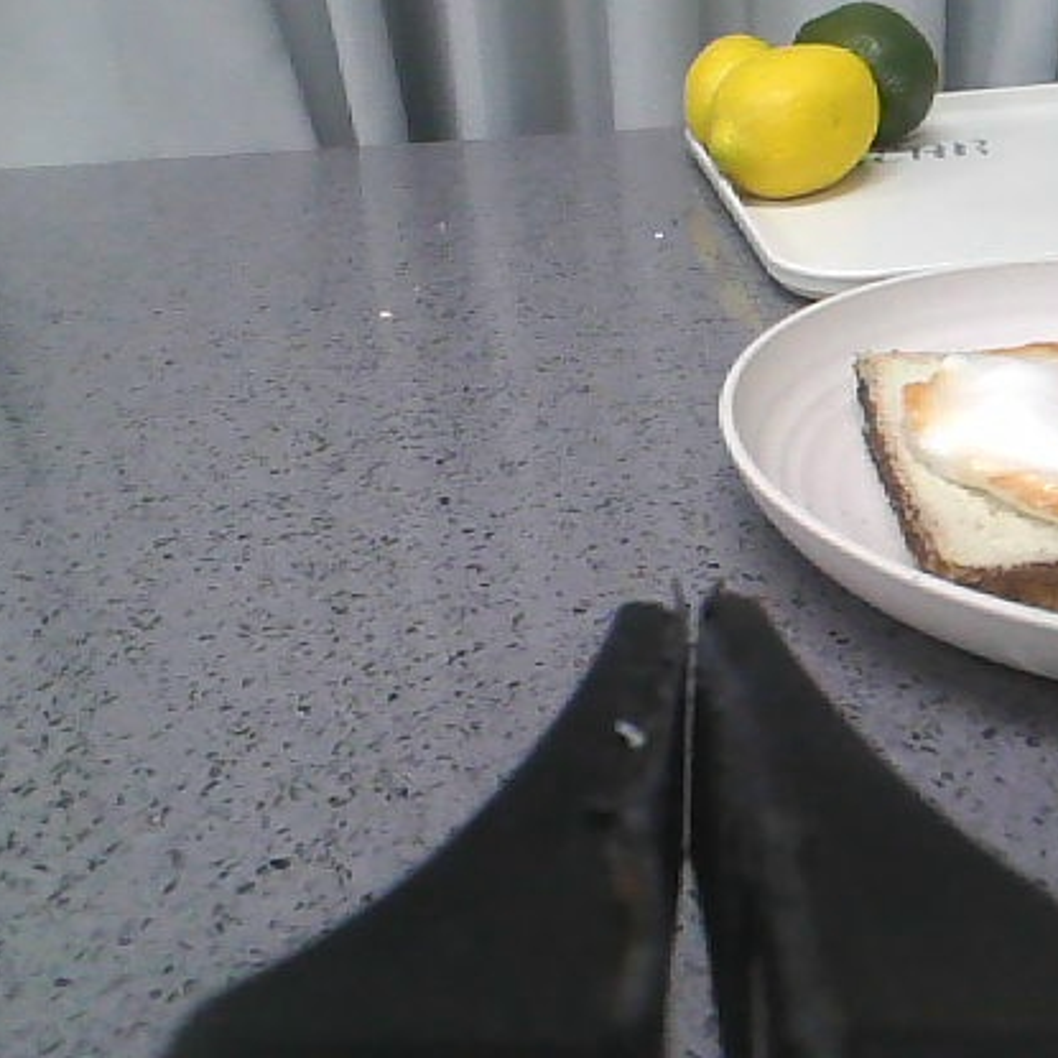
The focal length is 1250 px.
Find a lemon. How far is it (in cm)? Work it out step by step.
Position in the image: (794, 108)
Endpoints: (714, 159), (873, 79)
Apparent size = sqrt((873 - 714)^2 + (159 - 79)^2) = 178 px
Actual size ≈ 7.7 cm
Depth = focal length * actual size / apparent size = 1250 * 7.7 / 178 = 54.1 cm
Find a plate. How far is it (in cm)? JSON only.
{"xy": [840, 503], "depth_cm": 29.4}
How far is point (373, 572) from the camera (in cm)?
28.7
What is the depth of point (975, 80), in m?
0.73
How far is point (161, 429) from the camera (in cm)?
36.6
